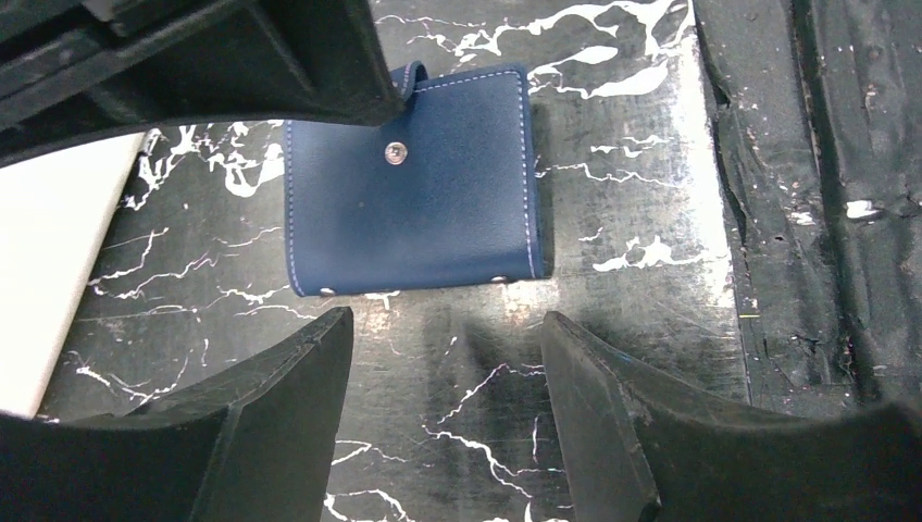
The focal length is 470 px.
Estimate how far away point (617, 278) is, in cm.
16.9
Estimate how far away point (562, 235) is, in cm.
17.7
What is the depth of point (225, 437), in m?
0.07
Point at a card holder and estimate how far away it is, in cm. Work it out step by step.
Position in the image: (411, 193)
Edges: (398, 70), (417, 287)
Apparent size = sqrt((417 - 398)**2 + (287 - 70)**2) = 218 px
Actual size ~ 8.3 cm
Depth = focal length * actual size / apparent size = 470 * 8.3 / 218 = 17.9 cm
